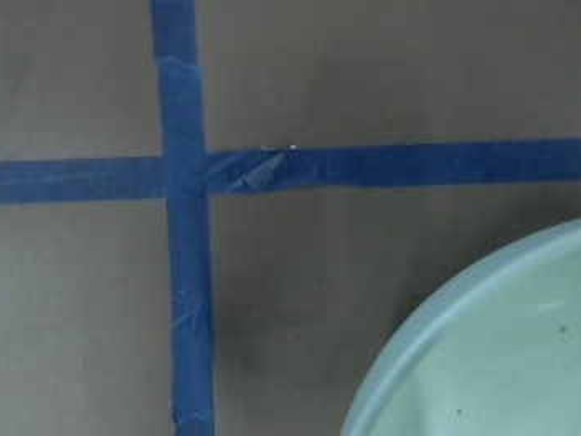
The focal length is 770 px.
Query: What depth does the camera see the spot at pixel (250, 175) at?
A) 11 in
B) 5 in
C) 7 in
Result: C
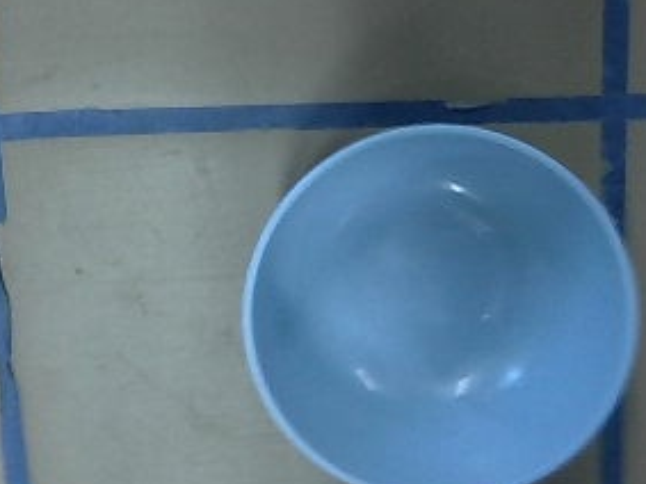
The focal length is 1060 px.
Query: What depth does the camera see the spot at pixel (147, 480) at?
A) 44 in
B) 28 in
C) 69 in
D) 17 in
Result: D
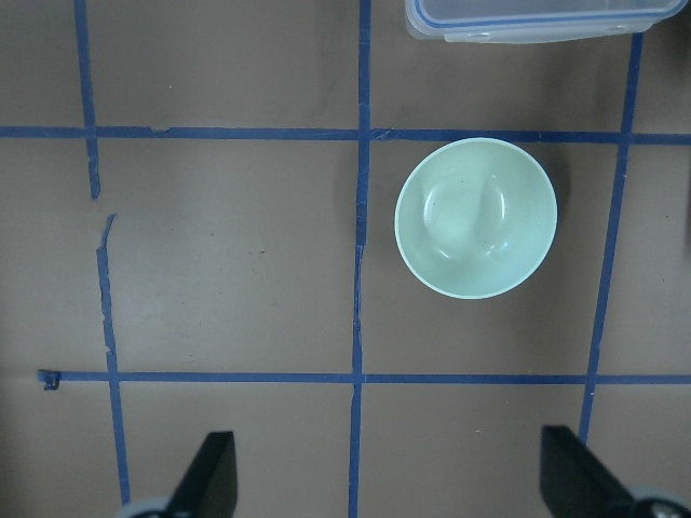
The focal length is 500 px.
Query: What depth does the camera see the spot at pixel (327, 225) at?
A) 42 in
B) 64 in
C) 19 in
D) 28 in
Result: C
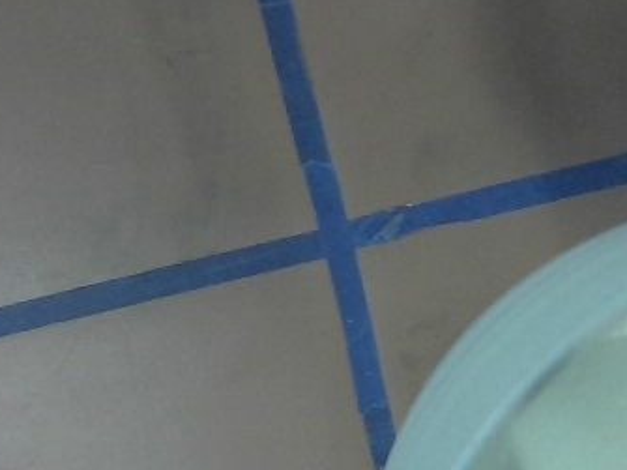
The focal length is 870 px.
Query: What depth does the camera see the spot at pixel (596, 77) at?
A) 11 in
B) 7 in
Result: A
